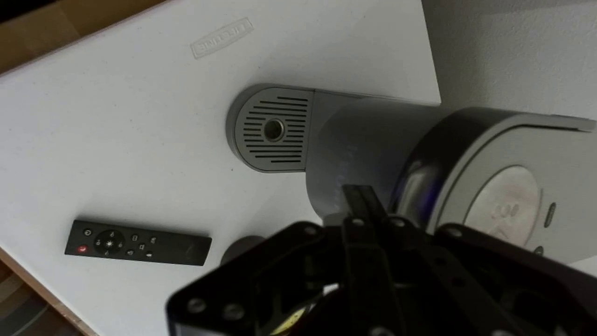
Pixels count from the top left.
Question: Distance from camera: which is greater, the surface at 538,43 or the surface at 172,103? Answer in a sentence.
Answer: In this photo, of the surface at 538,43 and the surface at 172,103, the more distant one is the surface at 538,43.

Question: Distance from camera: which is greater, the surface at 31,202 or the surface at 478,302? Answer in a sentence.
Answer: In this photo, of the surface at 31,202 and the surface at 478,302, the more distant one is the surface at 31,202.

Question: Distance from camera: which is greater, the surface at 319,64 or the surface at 553,269? Answer in a sentence.
Answer: In this photo, of the surface at 319,64 and the surface at 553,269, the more distant one is the surface at 319,64.

Question: Guess how far the surface at 18,79 is from the lens. No need to be exact. Answer in a sentence.
Answer: The range from the camera to the surface at 18,79 is 31 cm.

Question: The surface at 538,43 is how far from the surface at 172,103? No need to be exact. Answer in a sentence.
Answer: The distance from the surface at 172,103 to the surface at 538,43 is 65 cm.

Question: Now find how far the surface at 553,269 is from the surface at 319,64. No need to be exact. Answer in a sentence.
Answer: The direct distance between the surface at 319,64 and the surface at 553,269 works out to 40 cm.

Question: Between the surface at 478,302 and the surface at 31,202, how far is it? No need to be exact. Answer in a sentence.
Answer: The distance of the surface at 31,202 from the surface at 478,302 is about 41 cm.

